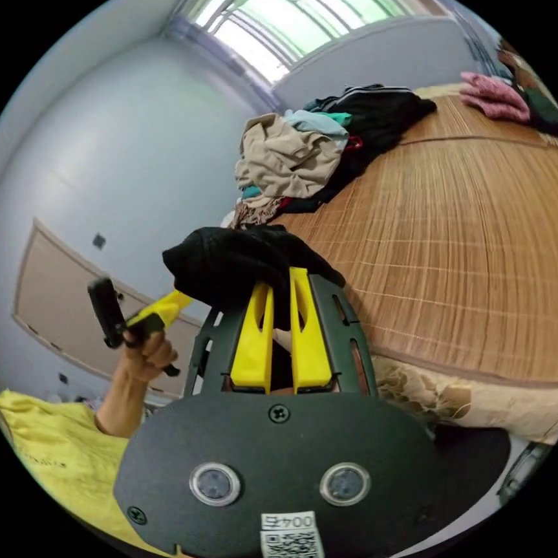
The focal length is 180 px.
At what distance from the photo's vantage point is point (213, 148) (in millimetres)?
1841

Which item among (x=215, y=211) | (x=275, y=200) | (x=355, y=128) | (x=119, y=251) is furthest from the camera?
(x=215, y=211)

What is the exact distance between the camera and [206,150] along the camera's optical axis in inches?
70.62

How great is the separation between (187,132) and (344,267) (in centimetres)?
243.5

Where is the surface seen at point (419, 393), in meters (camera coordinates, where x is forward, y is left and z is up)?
(0.230, -0.255, -0.209)

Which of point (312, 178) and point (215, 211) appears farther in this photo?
point (215, 211)

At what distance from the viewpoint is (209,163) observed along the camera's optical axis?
185.4cm

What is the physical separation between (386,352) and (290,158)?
0.755 meters

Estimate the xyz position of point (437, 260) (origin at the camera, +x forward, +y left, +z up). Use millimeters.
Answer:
(312, -354, 39)

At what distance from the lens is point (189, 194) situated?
1.776 m

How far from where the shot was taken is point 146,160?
140.1cm

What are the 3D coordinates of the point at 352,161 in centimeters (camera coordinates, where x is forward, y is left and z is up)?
(61.5, -29.9, 47.7)

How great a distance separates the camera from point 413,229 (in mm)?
388

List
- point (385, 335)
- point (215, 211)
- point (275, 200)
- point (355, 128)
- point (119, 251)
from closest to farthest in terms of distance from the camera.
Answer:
point (385, 335), point (355, 128), point (275, 200), point (119, 251), point (215, 211)

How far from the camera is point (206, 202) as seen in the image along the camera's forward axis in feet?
6.271

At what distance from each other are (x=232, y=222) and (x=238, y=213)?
7.8 centimetres

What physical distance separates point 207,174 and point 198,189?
21.7cm

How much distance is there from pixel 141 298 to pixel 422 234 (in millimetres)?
2216

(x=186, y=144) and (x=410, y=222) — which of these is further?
(x=186, y=144)

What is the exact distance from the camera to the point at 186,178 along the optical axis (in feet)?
5.660

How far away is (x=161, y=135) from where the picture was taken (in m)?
1.423

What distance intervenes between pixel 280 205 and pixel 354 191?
1.216 feet

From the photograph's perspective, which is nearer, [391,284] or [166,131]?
[391,284]
